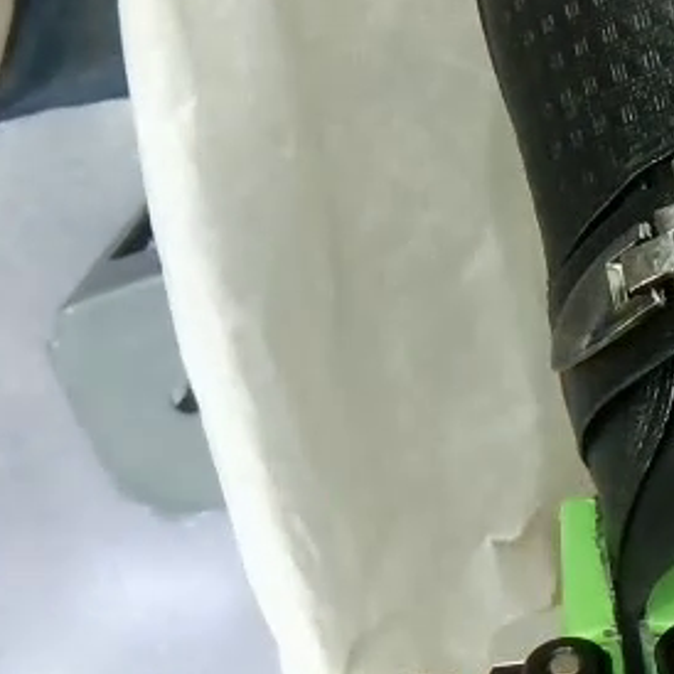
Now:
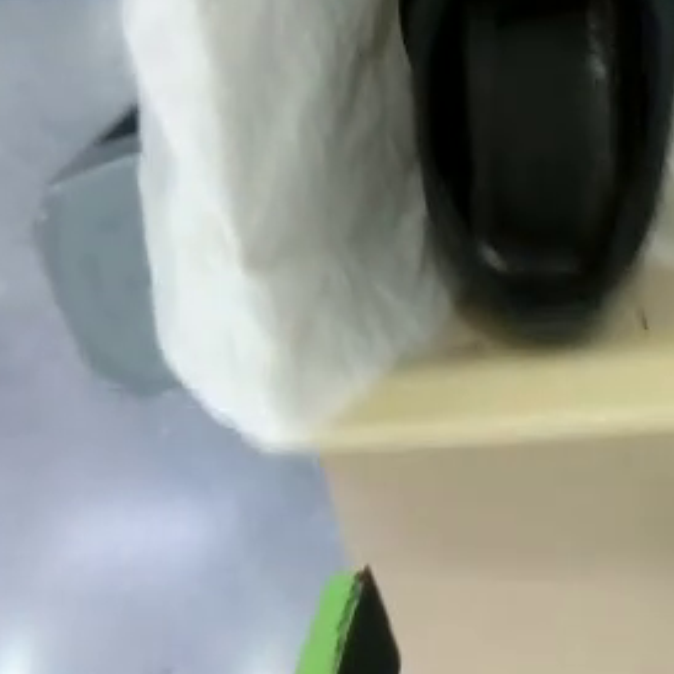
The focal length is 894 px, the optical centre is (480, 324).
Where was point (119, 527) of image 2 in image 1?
[146, 615]
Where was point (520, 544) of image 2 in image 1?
out of view
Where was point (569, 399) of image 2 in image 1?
out of view
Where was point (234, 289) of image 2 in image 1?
out of view
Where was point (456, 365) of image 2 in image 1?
out of view
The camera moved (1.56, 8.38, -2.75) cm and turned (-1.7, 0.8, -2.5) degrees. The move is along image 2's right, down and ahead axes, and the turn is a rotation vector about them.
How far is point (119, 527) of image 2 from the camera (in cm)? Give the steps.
In image 1: (146, 615)
Lens distortion: too large to triangulate
Depth by eye ≈ 154.9 cm
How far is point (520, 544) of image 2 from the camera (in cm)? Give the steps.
In image 1: out of view, so can't triangulate
Depth by eye ≈ 39.1 cm
